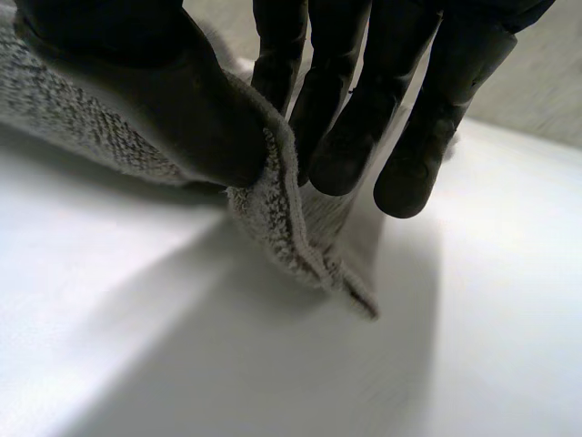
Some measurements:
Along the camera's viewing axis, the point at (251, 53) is 65 cm out.
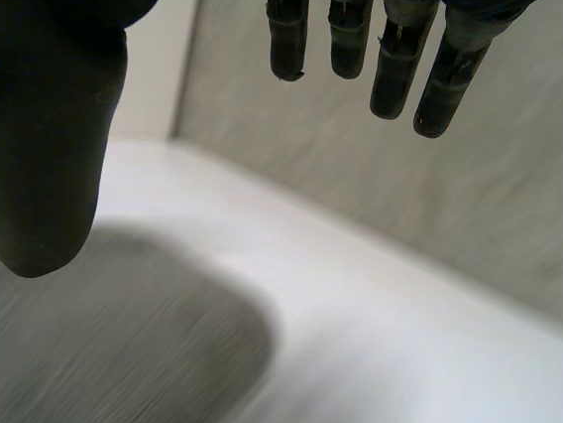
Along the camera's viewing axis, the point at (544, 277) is 53 cm out.
